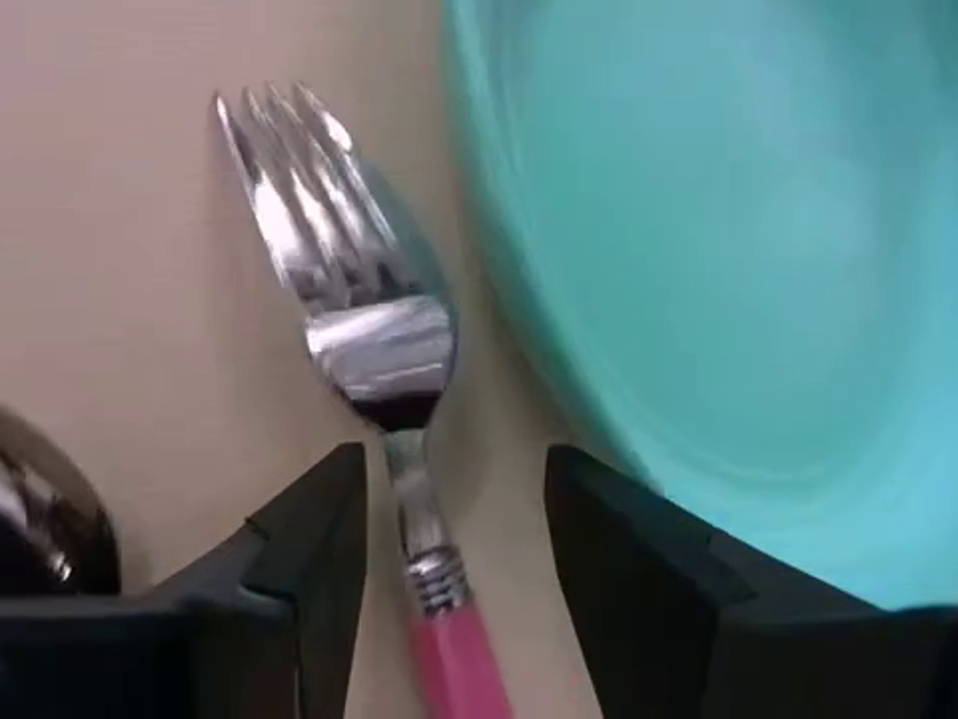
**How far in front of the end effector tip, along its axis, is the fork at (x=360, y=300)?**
1.3 cm.

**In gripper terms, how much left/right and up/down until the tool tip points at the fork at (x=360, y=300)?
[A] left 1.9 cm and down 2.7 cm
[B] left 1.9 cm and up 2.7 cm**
[B] left 1.9 cm and up 2.7 cm

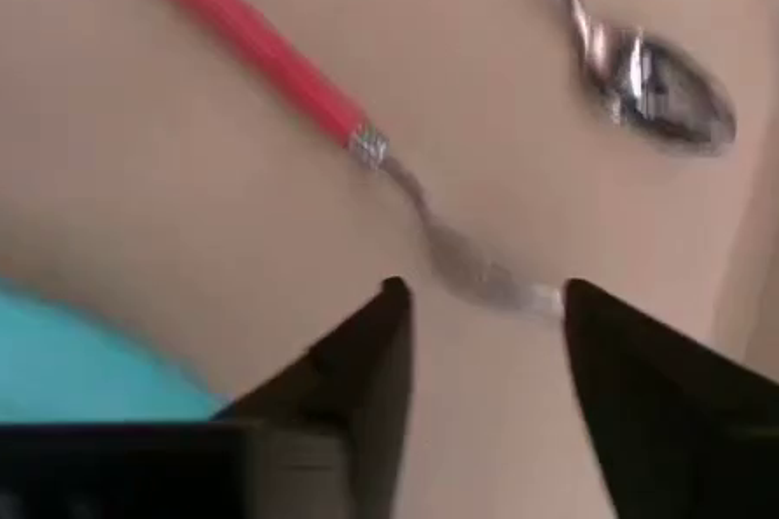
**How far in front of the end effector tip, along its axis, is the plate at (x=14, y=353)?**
0.6 cm.

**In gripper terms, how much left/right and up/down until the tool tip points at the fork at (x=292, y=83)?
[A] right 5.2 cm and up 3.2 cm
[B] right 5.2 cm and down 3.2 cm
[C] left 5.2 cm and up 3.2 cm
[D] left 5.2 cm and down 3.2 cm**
[C] left 5.2 cm and up 3.2 cm

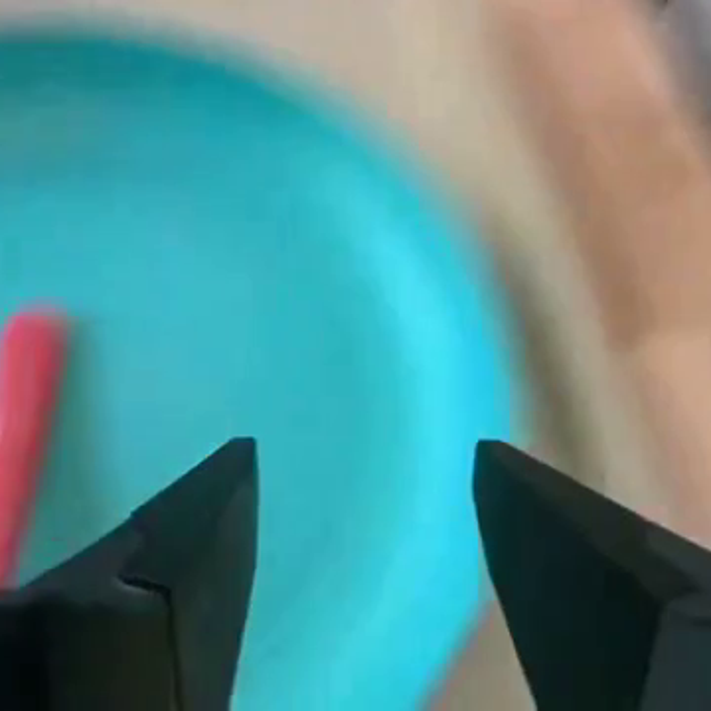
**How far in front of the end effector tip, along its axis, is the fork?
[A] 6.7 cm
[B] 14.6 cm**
[A] 6.7 cm

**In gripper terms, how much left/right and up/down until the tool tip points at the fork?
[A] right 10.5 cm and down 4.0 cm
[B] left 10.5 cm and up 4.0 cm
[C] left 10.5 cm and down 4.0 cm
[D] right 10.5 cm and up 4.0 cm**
[C] left 10.5 cm and down 4.0 cm

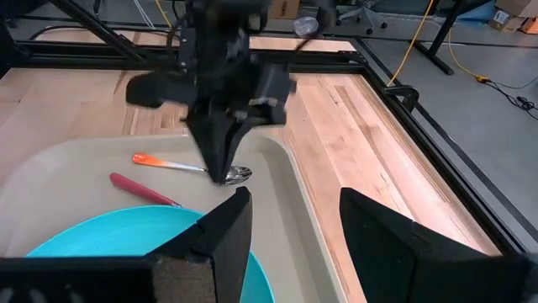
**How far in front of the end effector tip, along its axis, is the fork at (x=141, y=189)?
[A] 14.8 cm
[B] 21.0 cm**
[B] 21.0 cm

